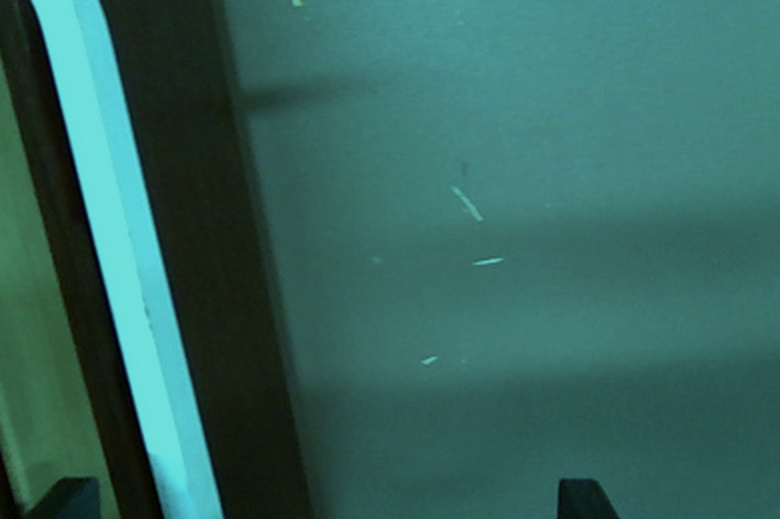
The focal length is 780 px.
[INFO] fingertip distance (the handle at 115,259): 3 inches
